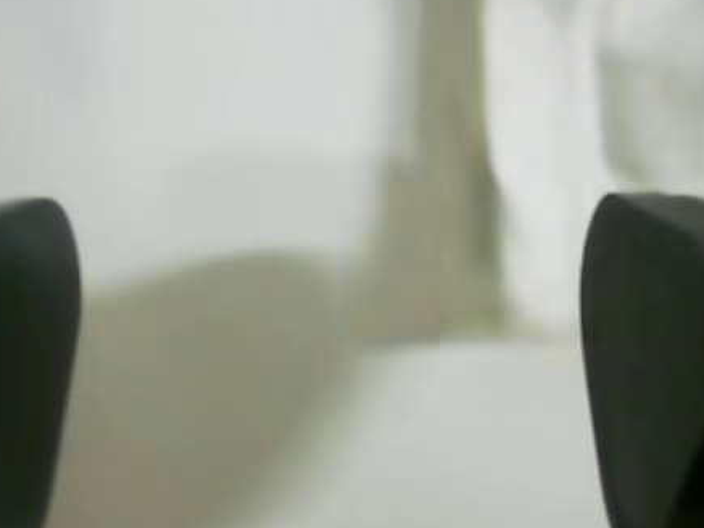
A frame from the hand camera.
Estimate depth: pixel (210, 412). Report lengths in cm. Looks like 14.0 cm.
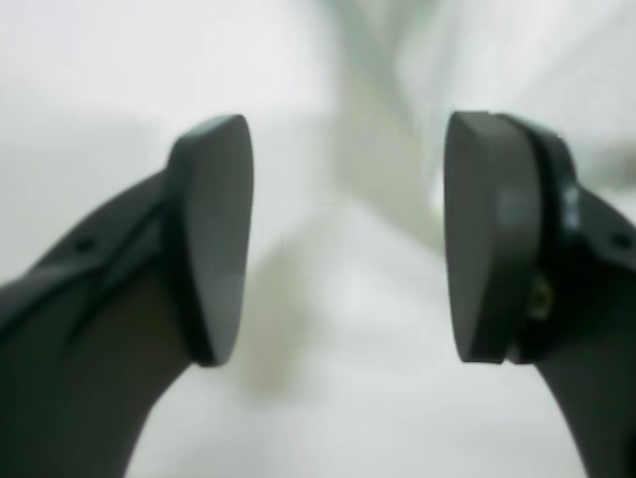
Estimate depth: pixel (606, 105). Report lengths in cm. Looks like 14.5 cm.
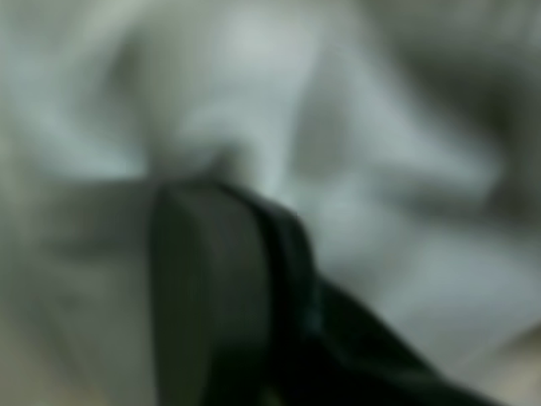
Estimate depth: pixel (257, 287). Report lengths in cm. Looks like 8.7 cm.
